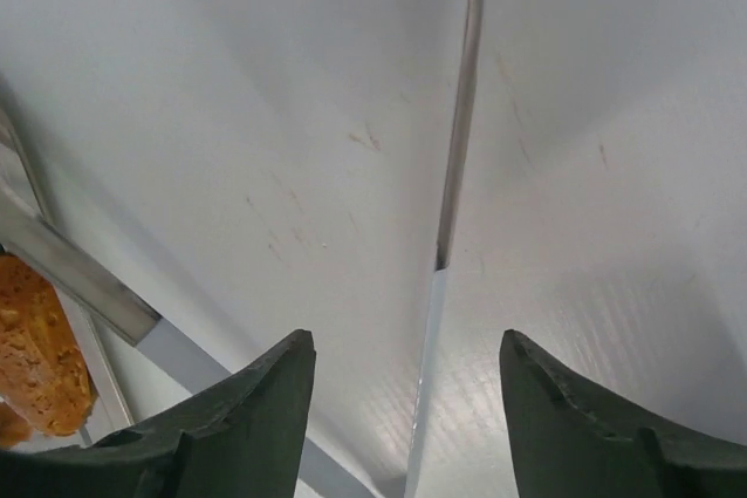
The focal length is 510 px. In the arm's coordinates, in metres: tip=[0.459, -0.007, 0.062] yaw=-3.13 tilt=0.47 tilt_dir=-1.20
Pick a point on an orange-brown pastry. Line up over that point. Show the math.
Orange-brown pastry: pixel (0, 313)
Spot straight below the gripper: (429, 270)
Offset right in the picture ≈ -0.179 m
Offset up in the picture ≈ -0.025 m
Picture right, in the arm's axes = (cos(yaw), sin(yaw)) = (cos(-3.13), sin(-3.13)) = (-1.000, -0.012)
Picture up, in the arm's axes = (-sin(yaw), cos(yaw)) = (0.012, -1.000)
Move = offset right * picture right + offset up * picture up = -0.179 * (-1.000, -0.012) + (-0.025) * (0.012, -1.000) = (0.179, 0.027) m
Target = tip + move = (0.459, -0.007) + (0.179, 0.027) = (0.638, 0.020) m
Length of the move = sqrt(0.179^2 + 0.027^2) = 0.181 m
Lined up before moving (within 0.02 m)? 0.181 >= 0.02, so no
